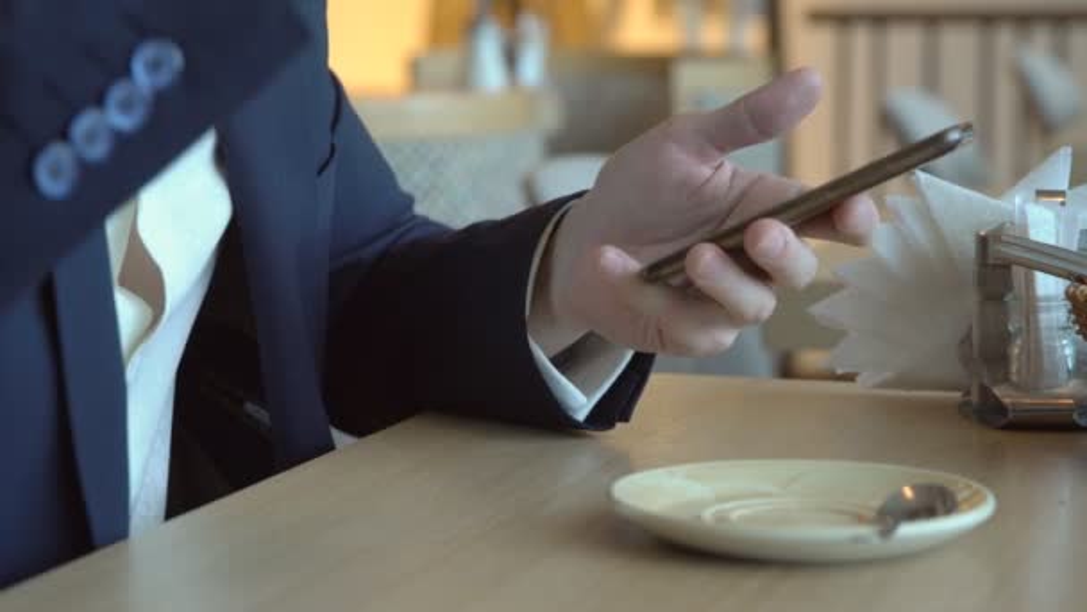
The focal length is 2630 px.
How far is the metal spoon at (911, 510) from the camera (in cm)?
101.1
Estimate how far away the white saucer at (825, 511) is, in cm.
102.1
